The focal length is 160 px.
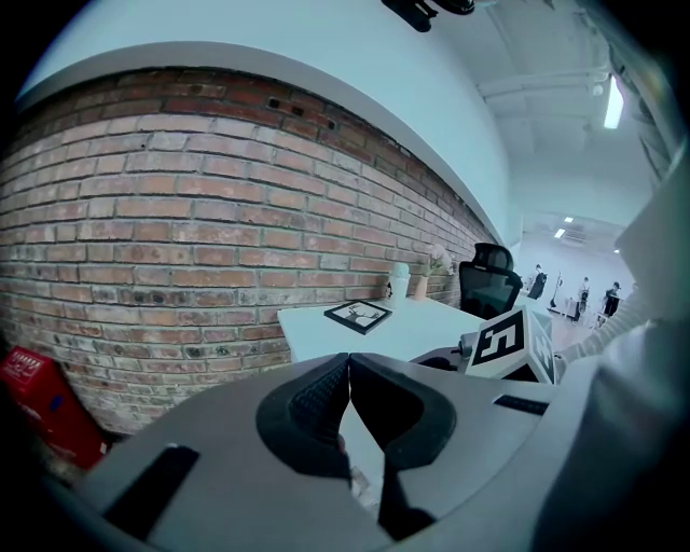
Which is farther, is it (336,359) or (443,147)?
(443,147)

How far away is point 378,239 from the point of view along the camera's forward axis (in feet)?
2.088

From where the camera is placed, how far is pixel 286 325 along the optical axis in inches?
15.84

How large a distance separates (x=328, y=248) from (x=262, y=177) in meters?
0.288

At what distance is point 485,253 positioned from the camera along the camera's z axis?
0.848m

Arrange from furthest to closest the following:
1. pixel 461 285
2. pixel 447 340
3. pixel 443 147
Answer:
1. pixel 461 285
2. pixel 443 147
3. pixel 447 340

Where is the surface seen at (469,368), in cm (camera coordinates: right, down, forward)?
(11.7, 8.8, 11.9)

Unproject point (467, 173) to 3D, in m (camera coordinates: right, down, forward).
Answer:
(0.682, -0.572, 0.696)

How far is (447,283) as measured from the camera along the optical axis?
110.3cm

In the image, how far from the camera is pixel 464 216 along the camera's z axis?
3.457 feet

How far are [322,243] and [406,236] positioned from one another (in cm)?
42.6

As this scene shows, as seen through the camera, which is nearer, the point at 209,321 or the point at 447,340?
the point at 209,321

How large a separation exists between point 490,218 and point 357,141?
52.66 inches

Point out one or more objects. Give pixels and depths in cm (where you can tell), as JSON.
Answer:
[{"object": "small vase", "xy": [421, 288], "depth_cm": 77.5}, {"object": "red crate", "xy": [32, 400]}, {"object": "white bottle", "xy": [399, 281], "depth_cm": 62.4}, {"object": "black office chair", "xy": [487, 290], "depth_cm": 88.1}, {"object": "white table", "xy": [426, 325], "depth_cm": 52.0}, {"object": "brick wall", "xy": [217, 217], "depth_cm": 33.7}]

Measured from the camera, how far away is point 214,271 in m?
0.360

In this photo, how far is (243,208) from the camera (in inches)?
14.43

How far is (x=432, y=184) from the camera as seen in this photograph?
0.761 m

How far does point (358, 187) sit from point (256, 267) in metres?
0.429
